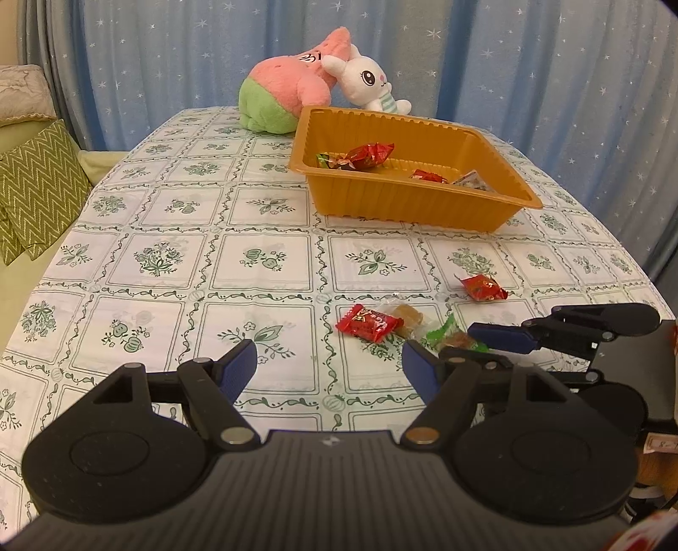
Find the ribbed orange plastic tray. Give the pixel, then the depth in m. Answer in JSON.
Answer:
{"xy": [403, 204], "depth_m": 0.301}

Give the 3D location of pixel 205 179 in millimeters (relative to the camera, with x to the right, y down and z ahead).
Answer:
(-155, -109, 358)

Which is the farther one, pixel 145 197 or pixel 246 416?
pixel 145 197

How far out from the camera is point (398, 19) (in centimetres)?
58.6

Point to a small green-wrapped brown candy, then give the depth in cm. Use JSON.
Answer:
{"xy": [443, 335], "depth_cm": 21.2}

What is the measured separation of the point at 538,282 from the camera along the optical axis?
0.279 metres

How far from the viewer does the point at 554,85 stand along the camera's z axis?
61.6 cm

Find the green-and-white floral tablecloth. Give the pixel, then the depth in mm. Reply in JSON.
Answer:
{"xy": [263, 259], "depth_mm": 269}

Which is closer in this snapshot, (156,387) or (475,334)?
(156,387)

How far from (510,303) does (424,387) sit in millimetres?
197

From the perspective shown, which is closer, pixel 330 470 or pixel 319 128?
pixel 330 470

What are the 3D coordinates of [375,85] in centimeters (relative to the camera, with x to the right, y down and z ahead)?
(7.7, -31.3, 47.5)

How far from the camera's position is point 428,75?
0.630 m

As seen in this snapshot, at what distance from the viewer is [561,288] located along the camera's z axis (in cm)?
27.4

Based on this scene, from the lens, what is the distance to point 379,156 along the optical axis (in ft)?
1.295

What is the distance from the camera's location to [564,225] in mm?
383

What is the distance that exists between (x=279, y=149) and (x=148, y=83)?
75.9 centimetres

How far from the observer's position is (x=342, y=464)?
0.052 metres

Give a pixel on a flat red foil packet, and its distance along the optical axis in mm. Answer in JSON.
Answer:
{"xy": [369, 324], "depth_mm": 211}

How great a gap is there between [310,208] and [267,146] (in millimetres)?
185

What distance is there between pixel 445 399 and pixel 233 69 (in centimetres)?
94.8

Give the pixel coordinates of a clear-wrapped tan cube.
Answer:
(407,318)
